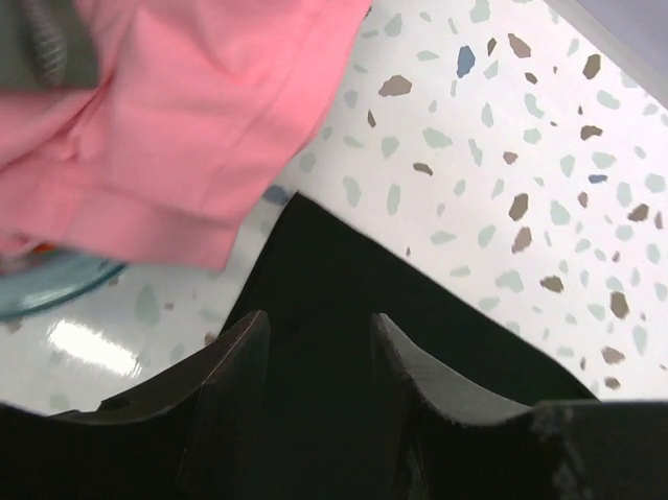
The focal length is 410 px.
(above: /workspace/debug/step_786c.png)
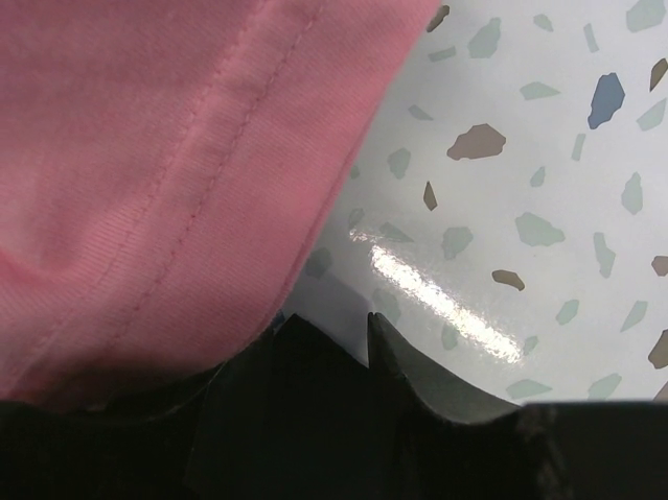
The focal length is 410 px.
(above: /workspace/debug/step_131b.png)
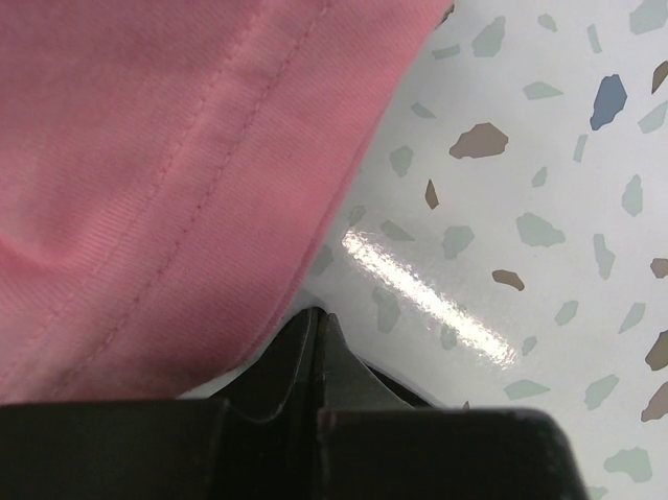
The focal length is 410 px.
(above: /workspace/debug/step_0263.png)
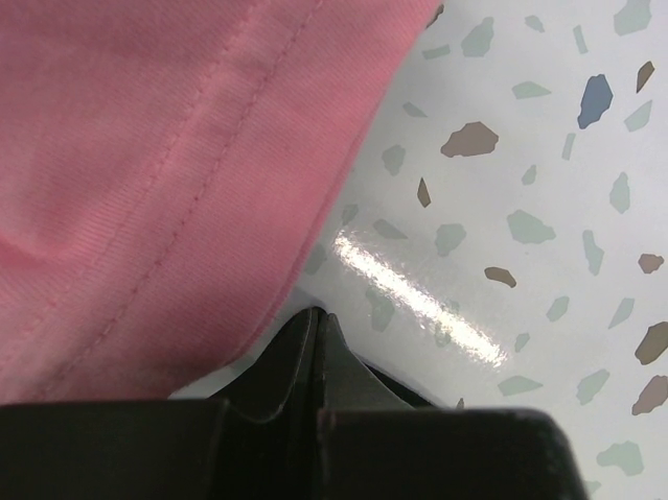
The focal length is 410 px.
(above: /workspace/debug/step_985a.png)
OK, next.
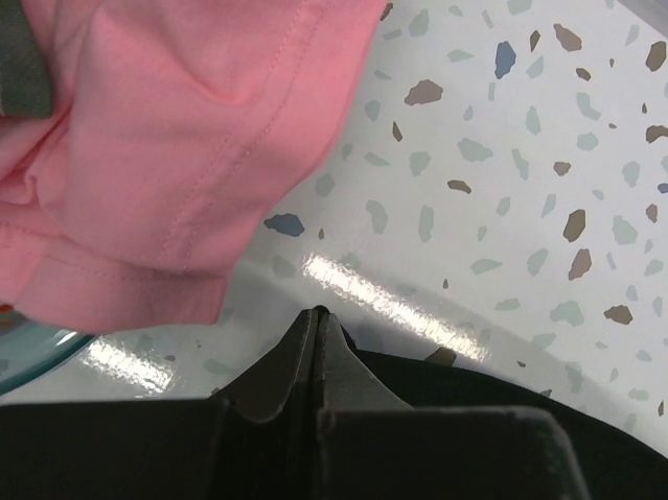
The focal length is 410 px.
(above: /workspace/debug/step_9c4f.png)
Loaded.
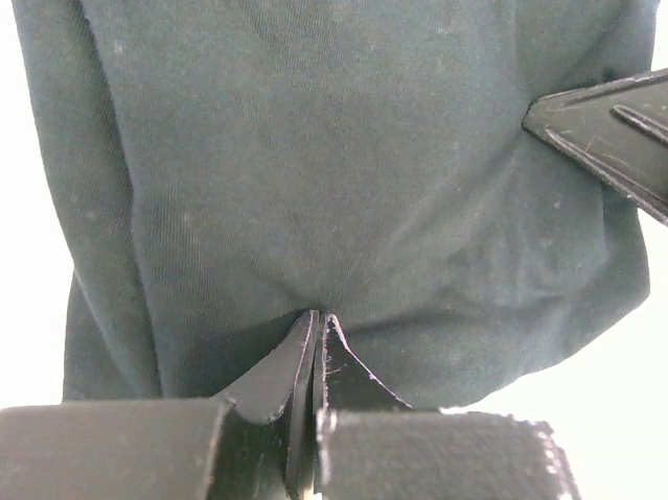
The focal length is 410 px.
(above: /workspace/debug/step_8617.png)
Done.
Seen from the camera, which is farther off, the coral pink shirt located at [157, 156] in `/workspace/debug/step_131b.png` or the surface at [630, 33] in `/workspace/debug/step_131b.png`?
Between the coral pink shirt located at [157, 156] in `/workspace/debug/step_131b.png` and the surface at [630, 33] in `/workspace/debug/step_131b.png`, the more distant from the lens is the surface at [630, 33] in `/workspace/debug/step_131b.png`.
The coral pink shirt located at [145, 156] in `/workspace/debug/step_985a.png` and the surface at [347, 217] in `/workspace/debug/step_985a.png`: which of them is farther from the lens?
For the coral pink shirt located at [145, 156] in `/workspace/debug/step_985a.png` versus the surface at [347, 217] in `/workspace/debug/step_985a.png`, the deeper object is the surface at [347, 217] in `/workspace/debug/step_985a.png`.
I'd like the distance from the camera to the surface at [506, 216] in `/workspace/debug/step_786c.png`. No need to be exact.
By my estimate, the surface at [506, 216] in `/workspace/debug/step_786c.png` is 27 cm from the camera.
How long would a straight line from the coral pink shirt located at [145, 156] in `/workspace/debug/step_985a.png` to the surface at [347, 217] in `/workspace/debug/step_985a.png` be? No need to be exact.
The direct distance between the coral pink shirt located at [145, 156] in `/workspace/debug/step_985a.png` and the surface at [347, 217] in `/workspace/debug/step_985a.png` works out to 10 cm.
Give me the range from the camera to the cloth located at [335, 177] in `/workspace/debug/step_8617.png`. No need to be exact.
The depth of the cloth located at [335, 177] in `/workspace/debug/step_8617.png` is 14 cm.
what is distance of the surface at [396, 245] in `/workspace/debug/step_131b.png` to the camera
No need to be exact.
The camera depth at the surface at [396, 245] in `/workspace/debug/step_131b.png` is 15 cm.
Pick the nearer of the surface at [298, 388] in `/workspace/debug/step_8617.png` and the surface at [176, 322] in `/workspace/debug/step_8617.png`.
Between the surface at [298, 388] in `/workspace/debug/step_8617.png` and the surface at [176, 322] in `/workspace/debug/step_8617.png`, the one more in the foreground is the surface at [298, 388] in `/workspace/debug/step_8617.png`.
